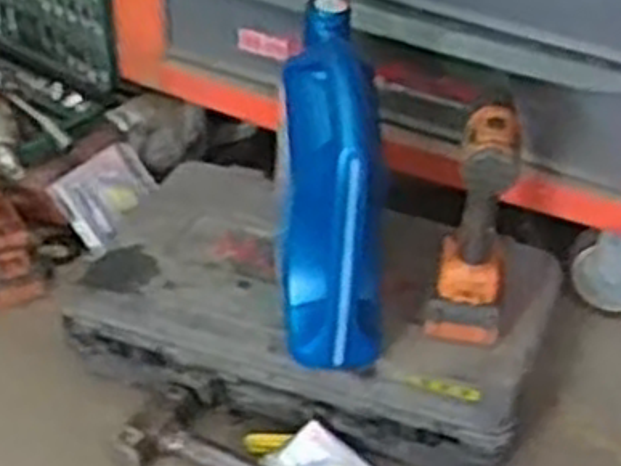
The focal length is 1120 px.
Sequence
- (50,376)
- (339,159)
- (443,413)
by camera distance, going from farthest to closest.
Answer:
(50,376) > (443,413) > (339,159)

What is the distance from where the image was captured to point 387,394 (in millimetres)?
1130

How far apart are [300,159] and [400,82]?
280 millimetres

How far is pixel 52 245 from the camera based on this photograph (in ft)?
4.651

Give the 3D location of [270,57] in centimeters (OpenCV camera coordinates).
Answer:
(-4.5, -20.3, 133.2)

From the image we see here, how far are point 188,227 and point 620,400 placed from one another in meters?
0.540

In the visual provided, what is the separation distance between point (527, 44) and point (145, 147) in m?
0.519

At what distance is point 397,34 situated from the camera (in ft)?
4.057

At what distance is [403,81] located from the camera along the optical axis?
50.73 inches

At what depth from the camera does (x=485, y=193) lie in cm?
108.2

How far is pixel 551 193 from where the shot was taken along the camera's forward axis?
1.306 meters

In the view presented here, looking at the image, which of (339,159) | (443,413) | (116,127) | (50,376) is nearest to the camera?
(339,159)

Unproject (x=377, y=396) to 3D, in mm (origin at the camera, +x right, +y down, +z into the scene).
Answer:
(69, 166, 1134)

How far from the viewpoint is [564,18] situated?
116.8 cm

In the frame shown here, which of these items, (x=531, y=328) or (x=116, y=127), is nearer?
(x=531, y=328)

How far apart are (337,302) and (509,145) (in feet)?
0.715

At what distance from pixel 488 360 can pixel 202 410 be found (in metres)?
0.317

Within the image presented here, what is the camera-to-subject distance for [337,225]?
3.342 feet

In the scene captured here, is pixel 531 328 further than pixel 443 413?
Yes

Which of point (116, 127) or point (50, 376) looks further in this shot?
point (116, 127)

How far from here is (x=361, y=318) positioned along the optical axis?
1.110 metres

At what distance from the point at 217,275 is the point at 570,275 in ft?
1.504

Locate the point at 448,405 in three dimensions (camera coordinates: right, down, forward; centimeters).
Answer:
(13.8, 17.2, 110.4)
